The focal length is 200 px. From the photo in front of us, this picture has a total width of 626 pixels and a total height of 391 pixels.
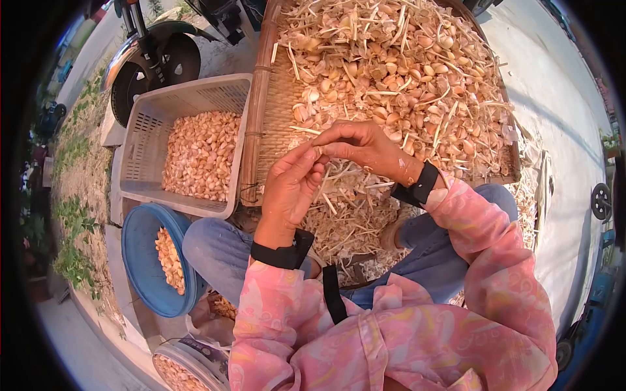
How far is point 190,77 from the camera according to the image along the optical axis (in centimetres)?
64.8

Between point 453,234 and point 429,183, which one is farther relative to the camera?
point 453,234

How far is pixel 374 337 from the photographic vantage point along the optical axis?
20.2 centimetres

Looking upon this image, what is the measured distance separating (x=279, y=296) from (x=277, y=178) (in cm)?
16.6

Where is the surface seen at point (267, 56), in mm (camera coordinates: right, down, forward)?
(-116, -289, 312)

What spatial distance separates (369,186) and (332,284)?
0.710 ft

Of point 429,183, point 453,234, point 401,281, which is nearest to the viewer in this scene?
point 429,183

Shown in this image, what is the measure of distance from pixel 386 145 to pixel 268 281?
0.236 metres

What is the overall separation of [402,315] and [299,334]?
0.207 metres

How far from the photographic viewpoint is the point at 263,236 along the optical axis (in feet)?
0.823

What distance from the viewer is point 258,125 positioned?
0.339 m

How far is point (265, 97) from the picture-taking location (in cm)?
33.4

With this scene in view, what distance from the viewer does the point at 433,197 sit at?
0.793 ft

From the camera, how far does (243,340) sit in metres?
0.218

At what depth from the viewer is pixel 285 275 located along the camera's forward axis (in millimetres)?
264

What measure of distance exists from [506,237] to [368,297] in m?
0.269

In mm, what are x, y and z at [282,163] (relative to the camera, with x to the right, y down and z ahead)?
(-60, -52, 274)

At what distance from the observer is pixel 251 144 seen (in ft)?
1.127

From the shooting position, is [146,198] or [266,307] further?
[146,198]

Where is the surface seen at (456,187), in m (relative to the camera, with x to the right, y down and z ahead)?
(0.180, -0.018, 0.233)

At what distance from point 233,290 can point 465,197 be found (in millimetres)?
428

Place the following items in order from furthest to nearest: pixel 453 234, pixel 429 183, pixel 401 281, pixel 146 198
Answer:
1. pixel 146 198
2. pixel 401 281
3. pixel 453 234
4. pixel 429 183

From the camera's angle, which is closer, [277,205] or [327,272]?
[277,205]
